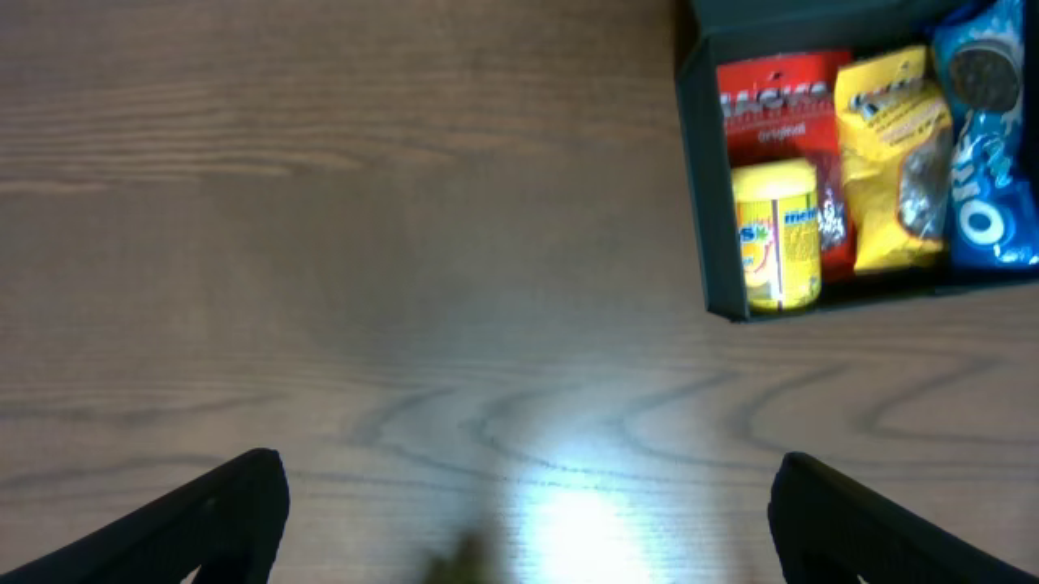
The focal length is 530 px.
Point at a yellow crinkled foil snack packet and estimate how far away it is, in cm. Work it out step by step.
Pixel: (893, 111)
Opposite edges: (887, 55), (909, 265)
Span in the image = √((909 - 887)² + (265 - 55)²) = 211 px
Physical span ≈ 14.1 cm
Distance from the camera = focal length · physical span / span in the image = 530 · 14.1 / 211 = 35.4 cm
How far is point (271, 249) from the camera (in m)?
0.427
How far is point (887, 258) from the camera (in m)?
0.352
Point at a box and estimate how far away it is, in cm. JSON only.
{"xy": [752, 30], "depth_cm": 32.3}
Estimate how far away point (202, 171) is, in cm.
42.7
